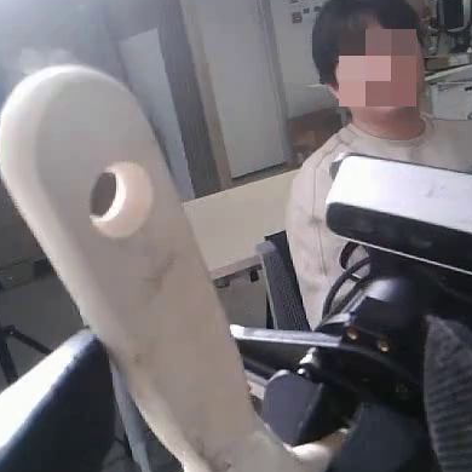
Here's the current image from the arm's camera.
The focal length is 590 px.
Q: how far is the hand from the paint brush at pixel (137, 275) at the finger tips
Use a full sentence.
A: The Euclidean distance from the gripper fingertips to the paint brush at pixel (137, 275) is 33 mm.
